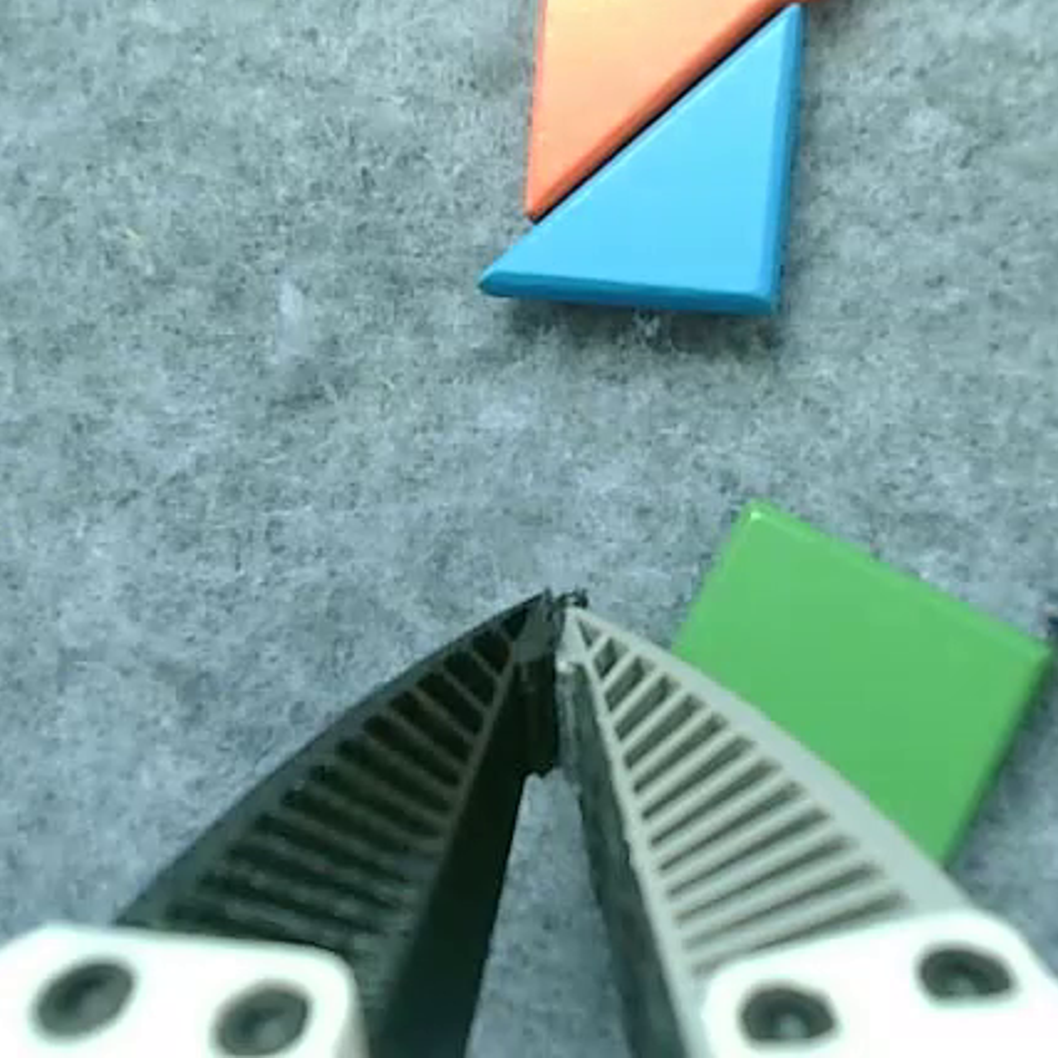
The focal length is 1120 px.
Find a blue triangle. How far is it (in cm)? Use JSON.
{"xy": [677, 226], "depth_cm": 12.5}
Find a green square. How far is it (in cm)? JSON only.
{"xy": [903, 685], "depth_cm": 11.8}
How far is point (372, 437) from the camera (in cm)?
13.9
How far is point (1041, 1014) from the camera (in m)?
0.07
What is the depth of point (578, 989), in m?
0.13
